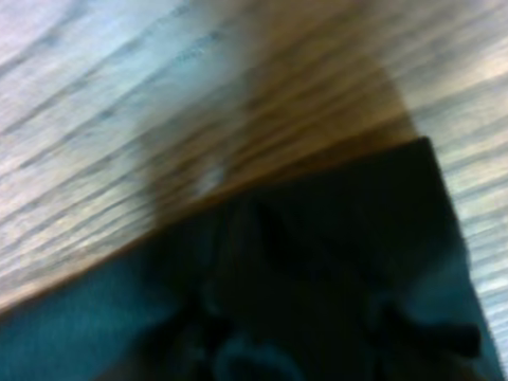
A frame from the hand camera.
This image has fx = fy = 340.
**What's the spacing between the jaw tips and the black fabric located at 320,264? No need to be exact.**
2 cm.

